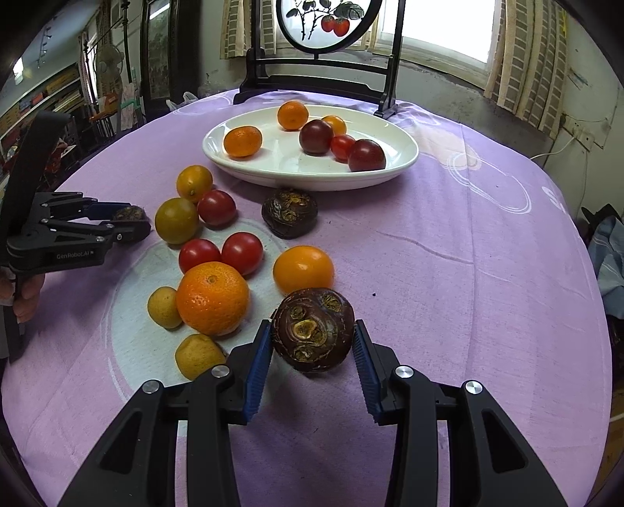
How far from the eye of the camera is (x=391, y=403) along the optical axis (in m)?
0.064

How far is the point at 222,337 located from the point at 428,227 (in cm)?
19.2

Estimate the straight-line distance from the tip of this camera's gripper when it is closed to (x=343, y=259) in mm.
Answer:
63

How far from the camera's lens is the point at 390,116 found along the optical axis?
40.5 cm

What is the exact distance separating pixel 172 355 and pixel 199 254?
6.6cm

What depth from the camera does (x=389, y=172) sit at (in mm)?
185

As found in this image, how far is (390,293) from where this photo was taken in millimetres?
157

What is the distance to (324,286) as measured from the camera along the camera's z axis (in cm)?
13.6

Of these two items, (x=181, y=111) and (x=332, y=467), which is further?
(x=181, y=111)

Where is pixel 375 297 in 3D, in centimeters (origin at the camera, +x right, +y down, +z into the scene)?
(4.1, 2.1, 15.5)

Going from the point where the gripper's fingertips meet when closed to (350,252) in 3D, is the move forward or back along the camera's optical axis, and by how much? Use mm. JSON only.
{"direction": "forward", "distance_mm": 49}

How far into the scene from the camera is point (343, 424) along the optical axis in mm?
105

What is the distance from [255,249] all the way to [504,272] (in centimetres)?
21.4

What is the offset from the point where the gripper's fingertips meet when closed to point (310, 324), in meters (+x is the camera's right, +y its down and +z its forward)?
(-0.002, -0.010, -0.022)

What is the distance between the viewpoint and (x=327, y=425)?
0.104 m

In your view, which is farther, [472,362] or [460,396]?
[472,362]

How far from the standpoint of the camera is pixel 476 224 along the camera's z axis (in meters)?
0.208

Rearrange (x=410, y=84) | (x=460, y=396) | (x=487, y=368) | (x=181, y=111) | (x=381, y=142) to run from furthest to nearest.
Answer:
1. (x=410, y=84)
2. (x=181, y=111)
3. (x=381, y=142)
4. (x=487, y=368)
5. (x=460, y=396)

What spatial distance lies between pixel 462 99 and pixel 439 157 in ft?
2.588

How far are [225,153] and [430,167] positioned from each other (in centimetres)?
26.1

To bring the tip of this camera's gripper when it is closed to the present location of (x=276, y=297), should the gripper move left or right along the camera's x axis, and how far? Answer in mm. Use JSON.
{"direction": "left", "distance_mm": 25}

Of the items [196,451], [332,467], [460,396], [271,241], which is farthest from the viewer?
[271,241]

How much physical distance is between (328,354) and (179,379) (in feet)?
0.288

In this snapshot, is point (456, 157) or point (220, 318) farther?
point (456, 157)

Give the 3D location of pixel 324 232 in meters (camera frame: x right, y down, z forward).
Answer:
(0.009, -0.027, 0.190)

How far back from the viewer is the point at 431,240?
0.191 m

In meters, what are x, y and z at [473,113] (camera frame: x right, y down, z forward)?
(0.676, -0.643, 0.691)
